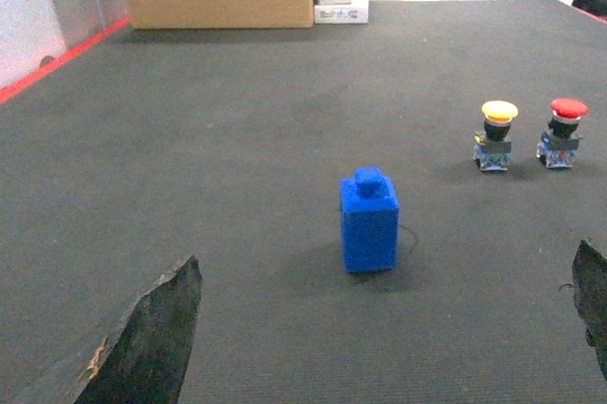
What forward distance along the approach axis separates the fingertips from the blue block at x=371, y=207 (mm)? 227 mm
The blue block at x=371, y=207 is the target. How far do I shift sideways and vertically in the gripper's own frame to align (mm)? right by 15 mm; down by 145 mm
